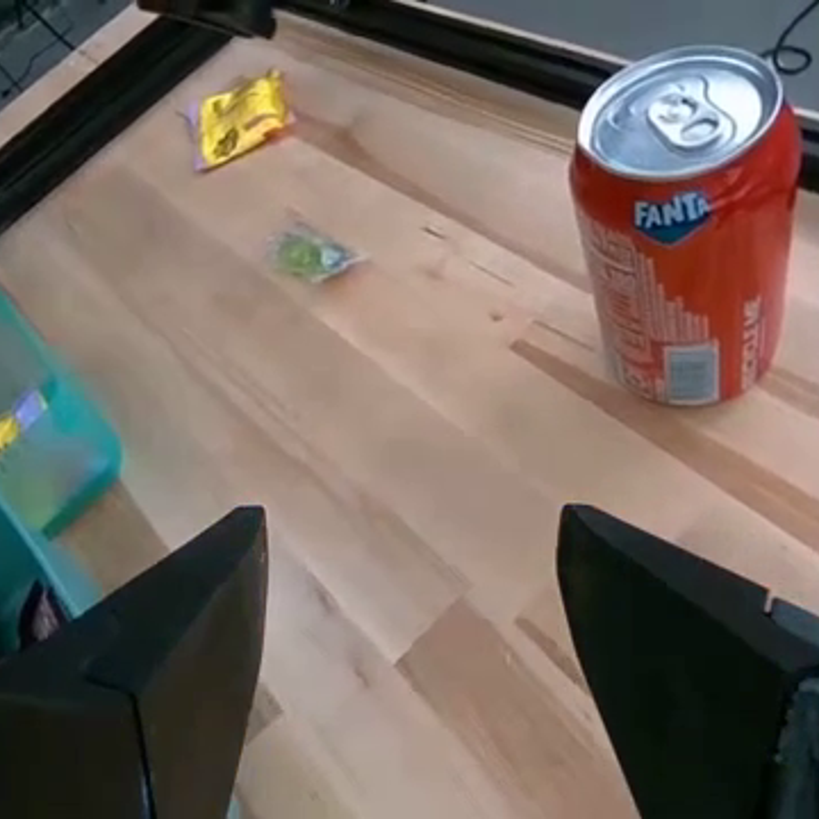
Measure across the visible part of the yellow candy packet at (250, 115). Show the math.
True size ≈ 6.9 cm
Endpoints: (197, 138), (283, 102)
Size in the image = sqrt((283 - 197)^2 + (138 - 102)^2) = 93 px
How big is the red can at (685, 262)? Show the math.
True size ≈ 12.5 cm
Endpoints: (685, 48), (685, 403)
Size in the image = 403 - 48 = 355 px
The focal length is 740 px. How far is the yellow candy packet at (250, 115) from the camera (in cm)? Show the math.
Distance = focal length * true size / size in the image = 740 * 6.9 / 93 = 54.9 cm
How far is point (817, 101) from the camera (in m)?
1.46
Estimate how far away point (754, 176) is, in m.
0.20
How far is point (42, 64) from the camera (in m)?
2.88
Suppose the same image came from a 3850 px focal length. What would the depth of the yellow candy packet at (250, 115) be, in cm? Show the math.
Distance = focal length * true size / size in the image = 3850 * 6.9 / 93 = 285.6 cm
